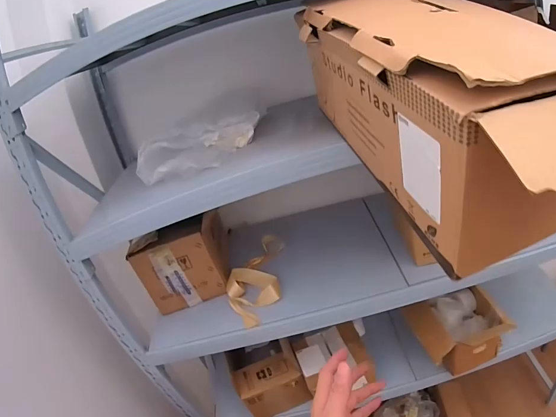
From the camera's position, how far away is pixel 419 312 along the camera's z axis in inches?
40.81

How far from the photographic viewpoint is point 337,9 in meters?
0.50

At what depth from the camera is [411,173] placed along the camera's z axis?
1.250ft

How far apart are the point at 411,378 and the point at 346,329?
0.872 feet

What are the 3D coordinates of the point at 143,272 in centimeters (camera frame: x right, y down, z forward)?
(-35.9, 15.3, 91.5)

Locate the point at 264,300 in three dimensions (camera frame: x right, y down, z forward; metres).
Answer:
(-0.036, 0.226, 0.899)

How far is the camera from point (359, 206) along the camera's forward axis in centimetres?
123.3

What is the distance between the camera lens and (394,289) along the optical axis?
83.4 cm

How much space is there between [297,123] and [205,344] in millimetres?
568

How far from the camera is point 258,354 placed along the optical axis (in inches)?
44.56

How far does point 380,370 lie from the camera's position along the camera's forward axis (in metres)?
1.08

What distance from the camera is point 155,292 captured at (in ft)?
3.11

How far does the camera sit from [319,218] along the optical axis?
121.9 centimetres

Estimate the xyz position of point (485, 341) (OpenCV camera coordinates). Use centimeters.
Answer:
(59.1, 37.8, 88.8)

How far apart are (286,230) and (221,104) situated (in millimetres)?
447
